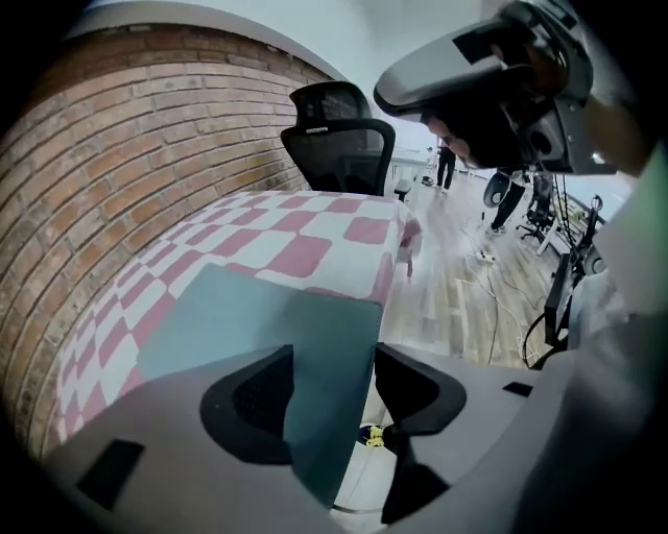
What's the length of the vector from point 270,342 to point 213,250?
Options: 21.4 cm | 41.6 cm | 80.9 cm
21.4 cm
In this picture, how far from the camera is point 285,328?
Options: 12.7 cm | 20.8 cm
12.7 cm
how far away is point 404,216 from the camera in this shot
Options: 18.7 cm | 34.2 cm
34.2 cm
Distance of point 477,271 relative to point 264,170?
Options: 90.4 cm | 345.4 cm | 176.7 cm | 675.1 cm
176.7 cm
